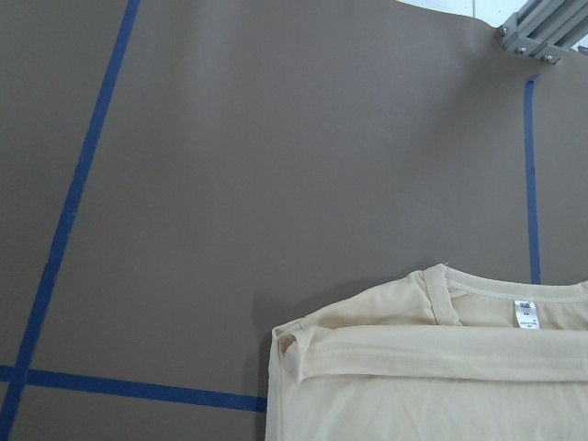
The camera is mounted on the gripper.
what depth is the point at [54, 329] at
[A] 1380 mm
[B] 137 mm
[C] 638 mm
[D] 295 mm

[D]

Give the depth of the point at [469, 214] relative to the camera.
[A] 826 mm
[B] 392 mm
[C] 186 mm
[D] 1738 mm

[B]

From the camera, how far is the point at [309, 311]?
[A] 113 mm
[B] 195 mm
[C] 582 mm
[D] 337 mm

[D]

